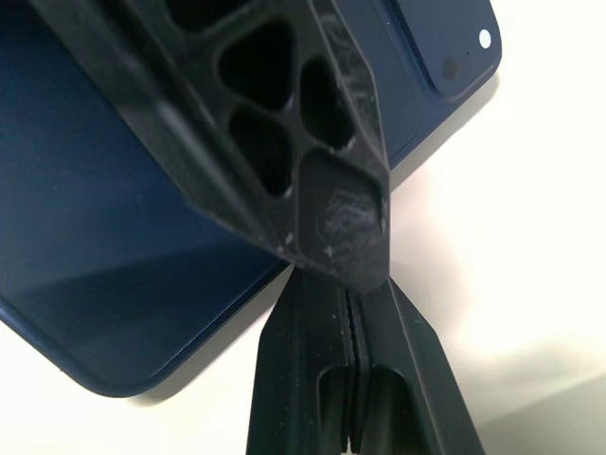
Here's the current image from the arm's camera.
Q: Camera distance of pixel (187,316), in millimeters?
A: About 90 millimeters
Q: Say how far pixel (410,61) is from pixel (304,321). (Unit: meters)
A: About 0.088 meters
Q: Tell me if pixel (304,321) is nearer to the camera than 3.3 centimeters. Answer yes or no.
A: No
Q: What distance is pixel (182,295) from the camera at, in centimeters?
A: About 8.9 centimeters
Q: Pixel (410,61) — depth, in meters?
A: About 0.111 meters
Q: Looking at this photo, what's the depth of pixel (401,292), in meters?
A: About 0.071 meters
